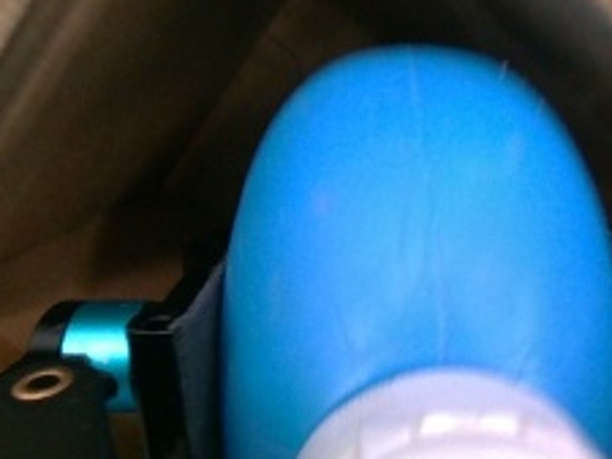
Say which is nearer to the lens: the surface at (216, 150) or the surface at (455, 112).
surface at (455, 112)
Say which is nearer to the lens: the surface at (251, 368) or the surface at (213, 175).
surface at (251, 368)
Say which is nearer to the lens: the surface at (159, 232) or the surface at (452, 207).
surface at (452, 207)
How far is the surface at (47, 294) from me, looking through this camera in millimeters? A rough figure will do. Digits only.
128
How far is the surface at (47, 294) to the surface at (159, 232) in millimeters? A rough figure will do. Digits only.
71
Find the real distance, not the image one, between the surface at (213, 175) and the surface at (452, 207). In millimeters, please. A rough figure will do. Digits only.
164
Judging from the image, how far is the surface at (251, 368) from the surface at (216, 150) in millimeters? A rough figure will do. Digits only.
157
